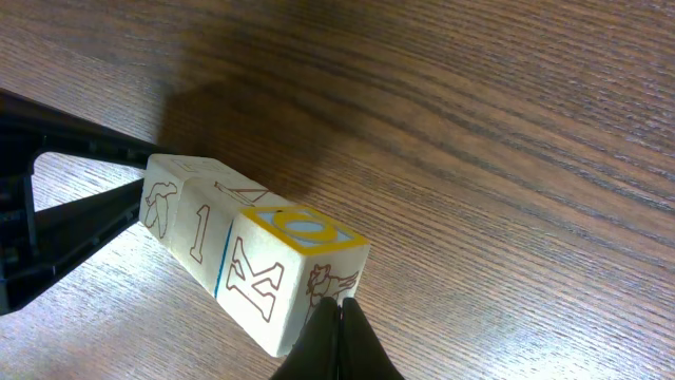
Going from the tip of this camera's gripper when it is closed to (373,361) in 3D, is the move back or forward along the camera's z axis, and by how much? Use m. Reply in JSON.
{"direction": "back", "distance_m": 0.035}

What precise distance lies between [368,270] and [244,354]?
8.0cm

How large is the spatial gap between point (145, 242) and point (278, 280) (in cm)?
12.3

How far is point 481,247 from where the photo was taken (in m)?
0.138

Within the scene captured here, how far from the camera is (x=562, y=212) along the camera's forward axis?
129 mm

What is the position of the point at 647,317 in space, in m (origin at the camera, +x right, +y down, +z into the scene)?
(0.117, 0.048, 0.127)

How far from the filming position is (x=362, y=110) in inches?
5.56

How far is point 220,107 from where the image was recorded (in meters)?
0.155

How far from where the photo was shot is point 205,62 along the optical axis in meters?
0.154

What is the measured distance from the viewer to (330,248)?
0.301 feet

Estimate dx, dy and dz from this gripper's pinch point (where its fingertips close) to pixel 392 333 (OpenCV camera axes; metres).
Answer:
(0.026, 0.029, 0.057)

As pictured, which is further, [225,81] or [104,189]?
[104,189]

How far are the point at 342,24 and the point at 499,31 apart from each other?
60 mm

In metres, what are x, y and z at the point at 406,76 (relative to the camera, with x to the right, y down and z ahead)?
(0.029, -0.044, 0.135)

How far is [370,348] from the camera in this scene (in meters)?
0.064

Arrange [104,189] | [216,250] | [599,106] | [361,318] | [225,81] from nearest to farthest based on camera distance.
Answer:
[361,318] → [216,250] → [599,106] → [225,81] → [104,189]

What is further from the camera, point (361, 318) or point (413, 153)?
point (413, 153)

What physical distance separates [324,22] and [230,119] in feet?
0.193

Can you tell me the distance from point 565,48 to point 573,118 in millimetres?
25

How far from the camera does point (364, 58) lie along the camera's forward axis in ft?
0.453

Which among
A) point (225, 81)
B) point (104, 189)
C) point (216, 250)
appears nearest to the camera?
point (216, 250)

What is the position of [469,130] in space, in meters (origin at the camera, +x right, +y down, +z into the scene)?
(0.053, -0.023, 0.133)

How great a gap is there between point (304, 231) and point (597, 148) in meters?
0.111

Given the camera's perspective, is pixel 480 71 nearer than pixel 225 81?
Yes

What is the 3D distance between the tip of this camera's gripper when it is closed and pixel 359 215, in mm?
59

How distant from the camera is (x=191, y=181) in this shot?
11.5cm

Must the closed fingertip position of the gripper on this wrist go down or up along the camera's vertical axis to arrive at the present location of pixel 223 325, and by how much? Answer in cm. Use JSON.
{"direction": "down", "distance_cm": 3.5}
